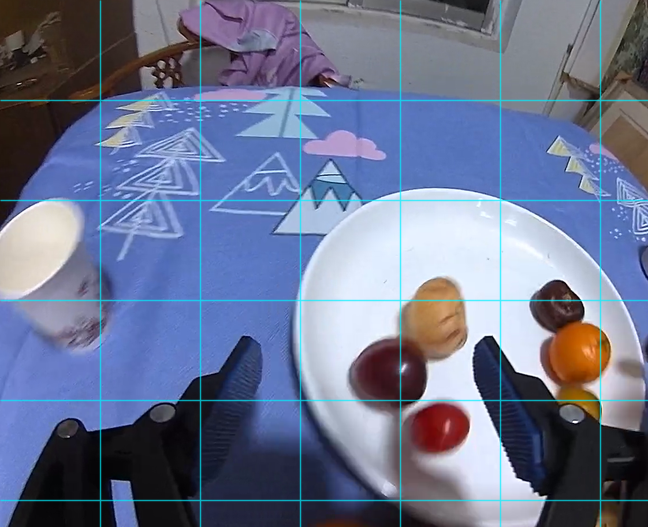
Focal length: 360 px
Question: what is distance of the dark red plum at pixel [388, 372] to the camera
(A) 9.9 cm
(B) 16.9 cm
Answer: B

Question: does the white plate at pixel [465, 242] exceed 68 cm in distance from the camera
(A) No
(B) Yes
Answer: A

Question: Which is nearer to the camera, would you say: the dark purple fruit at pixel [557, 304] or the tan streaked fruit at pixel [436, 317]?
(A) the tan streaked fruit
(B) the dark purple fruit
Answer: A

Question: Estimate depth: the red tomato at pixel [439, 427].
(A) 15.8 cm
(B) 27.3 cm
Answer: A

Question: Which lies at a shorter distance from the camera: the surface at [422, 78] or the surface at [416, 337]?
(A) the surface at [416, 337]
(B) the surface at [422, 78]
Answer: A

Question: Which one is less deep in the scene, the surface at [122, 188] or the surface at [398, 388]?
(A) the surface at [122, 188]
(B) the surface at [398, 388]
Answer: B

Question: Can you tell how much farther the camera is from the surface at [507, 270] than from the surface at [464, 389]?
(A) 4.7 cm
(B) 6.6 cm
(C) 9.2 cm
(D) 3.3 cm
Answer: B

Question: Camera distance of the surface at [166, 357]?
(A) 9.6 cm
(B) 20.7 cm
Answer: B

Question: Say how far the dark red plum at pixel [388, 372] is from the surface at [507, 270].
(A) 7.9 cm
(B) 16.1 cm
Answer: B

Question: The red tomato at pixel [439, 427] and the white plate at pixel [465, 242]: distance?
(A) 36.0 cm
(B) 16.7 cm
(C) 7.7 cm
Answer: B

